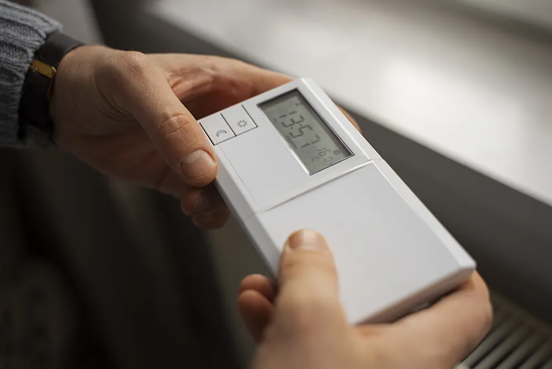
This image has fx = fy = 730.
The estimated width of the white thermostat @ (332,200) is 70 mm.
By real-world size, the winner out of the gold watch buckle @ (44,72) and the white thermostat @ (332,200) is the white thermostat.
Of the white thermostat @ (332,200) and the wristwatch @ (42,88), the camera is closer to the white thermostat.
